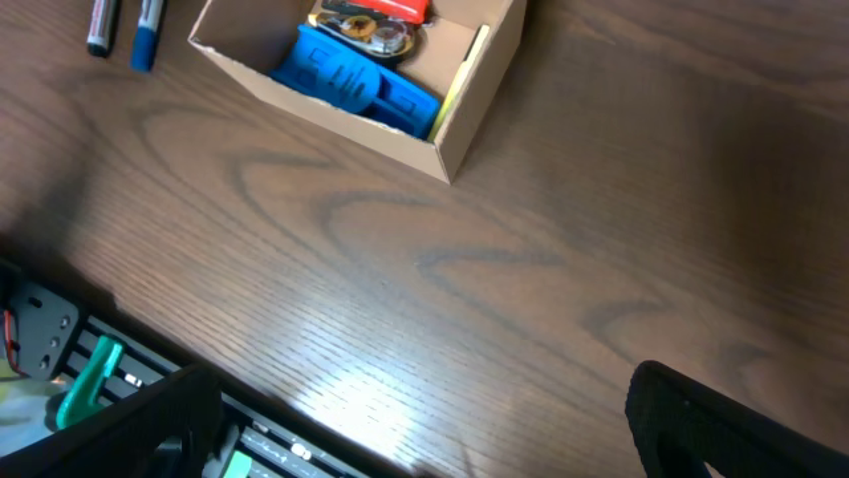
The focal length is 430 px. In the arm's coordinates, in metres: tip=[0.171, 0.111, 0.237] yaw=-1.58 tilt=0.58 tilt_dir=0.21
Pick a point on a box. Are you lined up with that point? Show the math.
Box: pixel (243, 35)
Where the gripper would land: (466, 324)
Offset right in the image: about -0.169 m
Offset up in the image: about 0.220 m
Image right, in the arm's axes = (cos(yaw), sin(yaw)) = (cos(-1.58), sin(-1.58)) = (-0.009, -1.000)
Image up, in the arm's axes = (-sin(yaw), cos(yaw)) = (1.000, -0.009)
Move = offset right * image right + offset up * image up = -0.169 * (-0.009, -1.000) + 0.220 * (1.000, -0.009) = (0.222, 0.167) m
New position = tip + move = (0.171, 0.111) + (0.222, 0.167) = (0.393, 0.278) m
Length of the move = sqrt(0.222^2 + 0.167^2) = 0.278 m
Lined up (within 0.02 m)? 0.278 >= 0.02, so no
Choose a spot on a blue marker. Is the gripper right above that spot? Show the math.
Blue marker: pixel (146, 61)
Where the gripper would land: (466, 324)
Offset right in the image: about -0.292 m
Offset up in the image: about 0.233 m
Image right, in the arm's axes = (cos(yaw), sin(yaw)) = (cos(-1.58), sin(-1.58)) = (-0.009, -1.000)
Image up, in the arm's axes = (-sin(yaw), cos(yaw)) = (1.000, -0.009)
Move = offset right * image right + offset up * image up = -0.292 * (-0.009, -1.000) + 0.233 * (1.000, -0.009) = (0.236, 0.290) m
New position = tip + move = (0.171, 0.111) + (0.236, 0.290) = (0.407, 0.401) m
Length of the move = sqrt(0.236^2 + 0.290^2) = 0.374 m
Lined up (within 0.02 m)? 0.374 >= 0.02, so no
